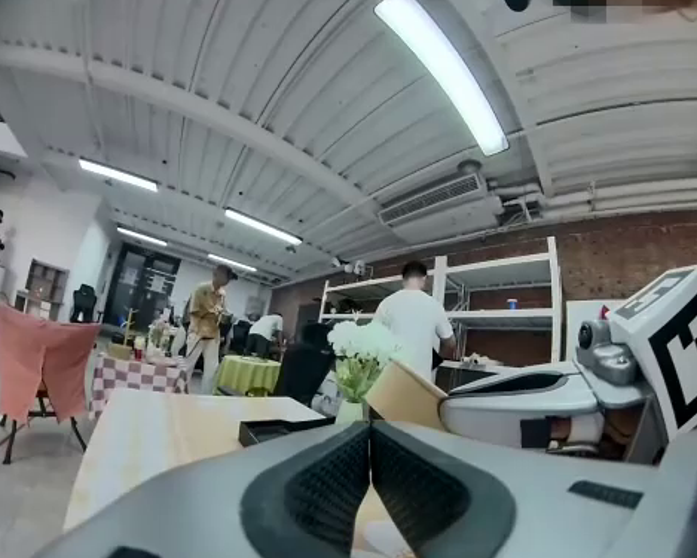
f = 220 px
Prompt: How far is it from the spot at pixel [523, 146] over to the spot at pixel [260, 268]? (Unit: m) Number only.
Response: 5.13

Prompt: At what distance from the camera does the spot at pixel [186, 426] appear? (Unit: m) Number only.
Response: 0.38

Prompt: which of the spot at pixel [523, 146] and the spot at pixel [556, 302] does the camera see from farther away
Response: spot at pixel [523, 146]

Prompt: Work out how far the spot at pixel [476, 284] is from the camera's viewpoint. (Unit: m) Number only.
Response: 2.17

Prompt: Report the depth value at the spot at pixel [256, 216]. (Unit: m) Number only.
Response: 3.75

